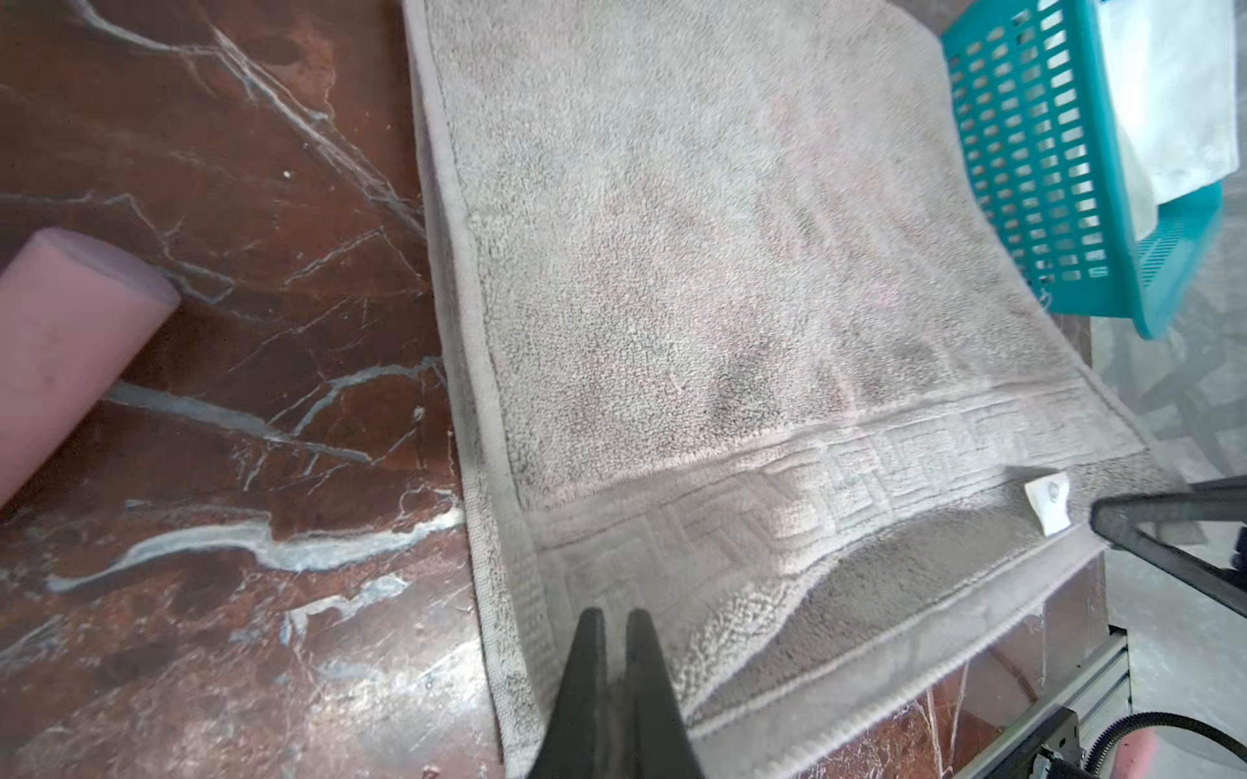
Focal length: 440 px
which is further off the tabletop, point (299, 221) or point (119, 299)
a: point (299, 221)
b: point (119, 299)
b: point (119, 299)
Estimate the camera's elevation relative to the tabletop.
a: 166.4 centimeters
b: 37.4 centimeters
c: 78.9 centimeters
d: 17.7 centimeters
d: 17.7 centimeters
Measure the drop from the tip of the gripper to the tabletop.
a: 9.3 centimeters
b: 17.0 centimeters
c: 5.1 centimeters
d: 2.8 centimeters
a: 9.3 centimeters
